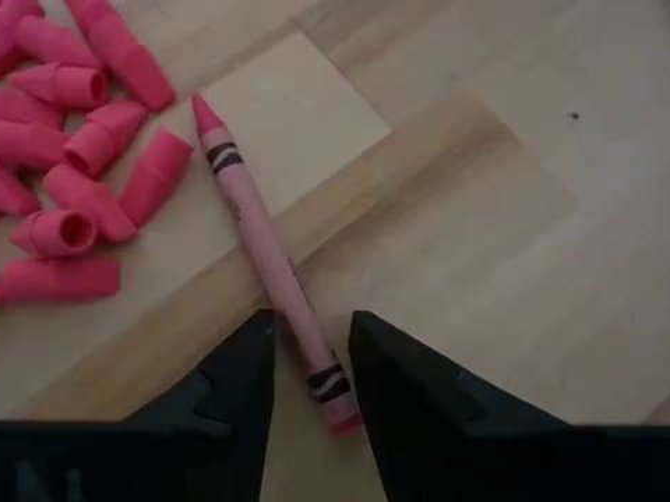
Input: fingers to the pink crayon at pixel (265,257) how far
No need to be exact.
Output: approx. 2 centimetres
